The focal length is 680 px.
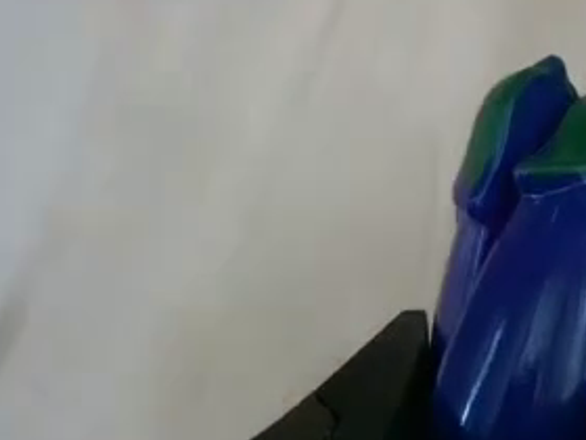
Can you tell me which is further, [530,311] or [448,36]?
[448,36]

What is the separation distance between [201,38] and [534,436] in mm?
119

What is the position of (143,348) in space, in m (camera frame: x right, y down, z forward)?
(-0.032, 0.028, 0.156)

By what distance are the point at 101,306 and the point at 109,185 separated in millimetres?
27

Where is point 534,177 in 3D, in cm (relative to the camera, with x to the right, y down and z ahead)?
(3.0, -0.5, 8.1)

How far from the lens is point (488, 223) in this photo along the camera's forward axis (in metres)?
0.086

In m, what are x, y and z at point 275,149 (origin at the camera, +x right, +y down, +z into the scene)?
(-0.003, -0.016, 0.158)

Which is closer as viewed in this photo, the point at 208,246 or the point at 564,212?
the point at 564,212

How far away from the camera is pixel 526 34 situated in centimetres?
15.7

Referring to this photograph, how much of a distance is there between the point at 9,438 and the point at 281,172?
8.0 cm

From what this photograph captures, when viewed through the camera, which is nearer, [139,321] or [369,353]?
[369,353]

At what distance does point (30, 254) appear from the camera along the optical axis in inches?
6.25

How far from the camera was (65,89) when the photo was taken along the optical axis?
0.527ft

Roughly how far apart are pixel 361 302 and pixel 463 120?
0.049m

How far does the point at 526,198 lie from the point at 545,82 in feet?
0.062

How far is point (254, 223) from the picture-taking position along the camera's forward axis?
0.515 feet

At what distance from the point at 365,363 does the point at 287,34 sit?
0.098m

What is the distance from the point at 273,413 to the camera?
154 millimetres

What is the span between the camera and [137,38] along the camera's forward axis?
0.161 meters

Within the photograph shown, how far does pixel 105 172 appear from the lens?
0.522ft

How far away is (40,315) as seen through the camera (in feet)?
0.517
